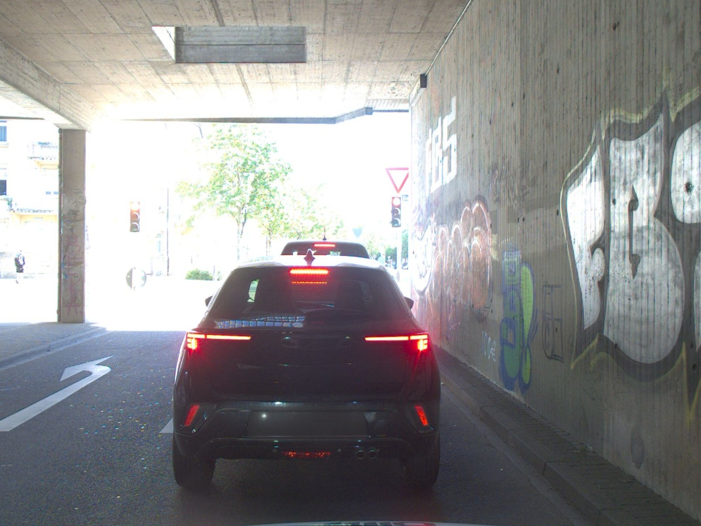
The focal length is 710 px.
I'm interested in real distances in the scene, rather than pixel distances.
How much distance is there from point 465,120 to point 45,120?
861 cm

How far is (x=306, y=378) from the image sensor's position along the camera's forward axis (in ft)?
13.9

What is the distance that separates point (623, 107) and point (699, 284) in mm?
1547

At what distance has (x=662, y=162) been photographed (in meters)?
4.53

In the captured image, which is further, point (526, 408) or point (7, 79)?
point (7, 79)

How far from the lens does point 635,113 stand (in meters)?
4.92

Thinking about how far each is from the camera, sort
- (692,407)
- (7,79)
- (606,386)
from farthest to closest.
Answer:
(7,79) → (606,386) → (692,407)

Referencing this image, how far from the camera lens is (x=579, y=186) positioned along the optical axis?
586 centimetres

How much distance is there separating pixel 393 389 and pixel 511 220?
4.00 m

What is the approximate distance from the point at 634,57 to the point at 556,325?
2.45 metres

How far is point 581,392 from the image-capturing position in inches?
231

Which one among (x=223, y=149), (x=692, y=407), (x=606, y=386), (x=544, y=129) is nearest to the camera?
(x=692, y=407)

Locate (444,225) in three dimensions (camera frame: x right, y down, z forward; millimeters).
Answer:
(1573, -595, 11802)

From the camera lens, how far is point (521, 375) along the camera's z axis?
757 cm

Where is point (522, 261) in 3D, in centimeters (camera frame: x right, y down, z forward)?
(183, -1, 759)

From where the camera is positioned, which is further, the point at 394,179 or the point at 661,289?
the point at 394,179

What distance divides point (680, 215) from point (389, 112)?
42.3 feet

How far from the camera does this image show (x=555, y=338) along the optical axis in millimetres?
6493

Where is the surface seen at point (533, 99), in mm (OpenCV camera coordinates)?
(1830, -1553, 7085)

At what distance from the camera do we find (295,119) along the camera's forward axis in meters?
17.6

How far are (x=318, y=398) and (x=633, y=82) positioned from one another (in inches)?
119

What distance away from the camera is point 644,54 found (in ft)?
15.6
